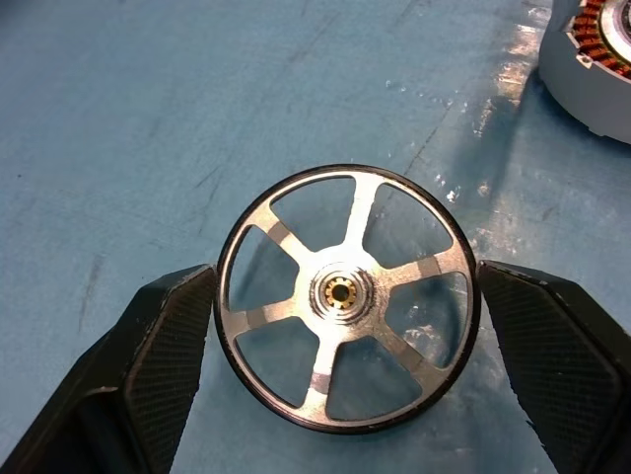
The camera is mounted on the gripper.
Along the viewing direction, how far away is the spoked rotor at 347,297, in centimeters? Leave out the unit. 12.0
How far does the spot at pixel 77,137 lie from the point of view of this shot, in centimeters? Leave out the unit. 21.2
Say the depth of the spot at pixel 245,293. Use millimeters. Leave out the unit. 155
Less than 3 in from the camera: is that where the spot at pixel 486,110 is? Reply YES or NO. NO
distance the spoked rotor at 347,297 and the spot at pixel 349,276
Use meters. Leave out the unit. 0.006
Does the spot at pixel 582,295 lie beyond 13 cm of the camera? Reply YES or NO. NO
